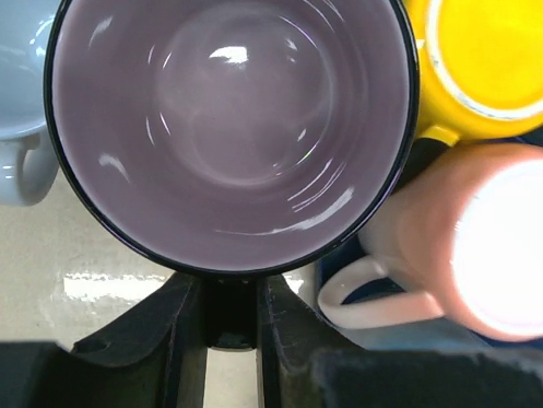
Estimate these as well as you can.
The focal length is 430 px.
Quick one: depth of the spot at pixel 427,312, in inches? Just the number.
7.2
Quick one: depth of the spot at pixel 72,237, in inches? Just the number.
9.2
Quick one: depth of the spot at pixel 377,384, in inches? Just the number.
1.3
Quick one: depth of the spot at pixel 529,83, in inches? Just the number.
6.5
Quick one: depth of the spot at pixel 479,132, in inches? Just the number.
6.7
